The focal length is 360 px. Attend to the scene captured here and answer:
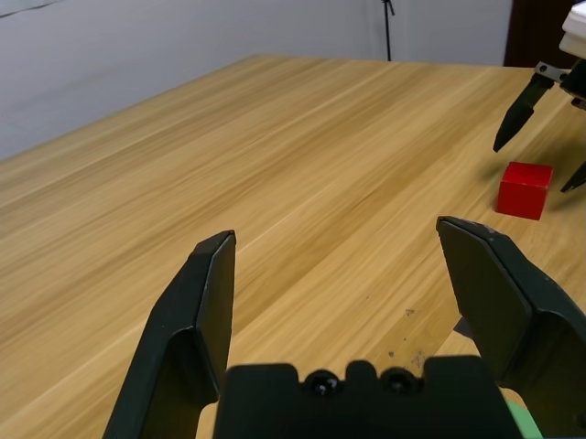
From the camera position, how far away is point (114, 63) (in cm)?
80.6

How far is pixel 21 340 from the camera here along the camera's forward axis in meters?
0.35

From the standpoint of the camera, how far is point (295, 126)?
0.64 metres

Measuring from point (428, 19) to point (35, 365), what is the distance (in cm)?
146.4

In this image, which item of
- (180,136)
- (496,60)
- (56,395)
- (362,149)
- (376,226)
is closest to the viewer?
(56,395)

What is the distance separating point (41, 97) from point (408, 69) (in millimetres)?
776

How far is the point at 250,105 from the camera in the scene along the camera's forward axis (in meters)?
0.78

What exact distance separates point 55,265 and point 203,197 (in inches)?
7.93

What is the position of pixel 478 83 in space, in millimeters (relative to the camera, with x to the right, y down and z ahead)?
(332, -245, 643)

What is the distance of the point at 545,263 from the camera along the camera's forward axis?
31.7 centimetres

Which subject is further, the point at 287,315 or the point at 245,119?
the point at 245,119

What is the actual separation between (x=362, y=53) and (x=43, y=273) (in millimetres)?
1175

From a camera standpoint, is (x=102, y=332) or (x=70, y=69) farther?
(x=70, y=69)

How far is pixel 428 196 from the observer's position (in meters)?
0.43

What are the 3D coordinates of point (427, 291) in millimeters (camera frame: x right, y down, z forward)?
(119, 63, 319)

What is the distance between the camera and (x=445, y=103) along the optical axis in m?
0.60

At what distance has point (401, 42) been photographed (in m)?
1.33

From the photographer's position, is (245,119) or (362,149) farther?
(245,119)

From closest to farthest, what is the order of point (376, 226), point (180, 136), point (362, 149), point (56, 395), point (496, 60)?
point (56, 395) → point (376, 226) → point (362, 149) → point (180, 136) → point (496, 60)

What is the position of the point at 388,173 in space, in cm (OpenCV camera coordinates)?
(12.7, -6.2, 48.0)

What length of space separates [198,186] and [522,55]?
4.497 ft

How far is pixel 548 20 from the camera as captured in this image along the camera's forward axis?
1.22 metres

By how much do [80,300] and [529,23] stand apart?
1.57 m
